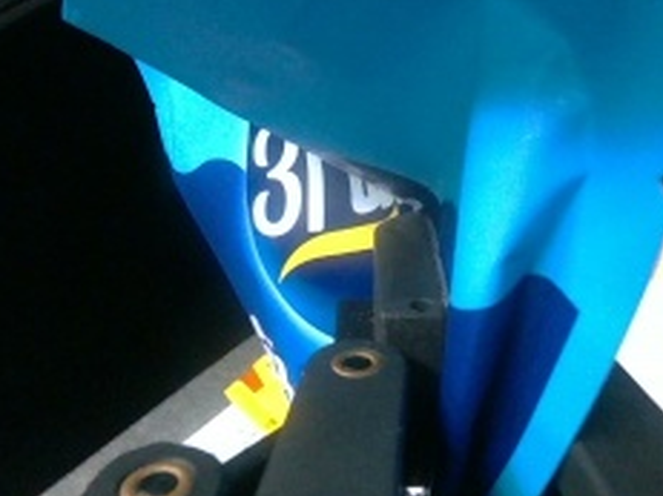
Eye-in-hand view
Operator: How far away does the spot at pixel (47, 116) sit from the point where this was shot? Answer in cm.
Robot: 104.7 centimetres.
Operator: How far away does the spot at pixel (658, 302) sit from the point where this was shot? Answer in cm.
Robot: 44.0 centimetres.
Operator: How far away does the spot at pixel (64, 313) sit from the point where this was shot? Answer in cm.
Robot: 118.2 centimetres.
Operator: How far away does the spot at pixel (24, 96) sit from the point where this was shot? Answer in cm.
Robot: 101.7 centimetres.
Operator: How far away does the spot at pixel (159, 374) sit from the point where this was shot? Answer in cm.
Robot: 133.7 centimetres.
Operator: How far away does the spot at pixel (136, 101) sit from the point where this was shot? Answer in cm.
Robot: 111.5 centimetres.
